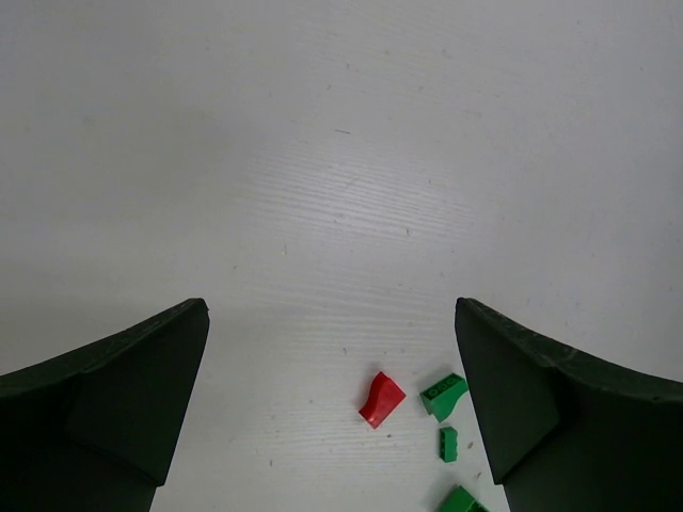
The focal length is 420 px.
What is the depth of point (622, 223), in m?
0.359
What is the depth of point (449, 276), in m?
0.309
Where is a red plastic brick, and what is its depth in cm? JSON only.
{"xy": [385, 397], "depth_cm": 28.3}
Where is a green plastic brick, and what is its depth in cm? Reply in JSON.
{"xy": [440, 399], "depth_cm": 29.6}
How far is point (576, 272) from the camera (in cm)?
34.6
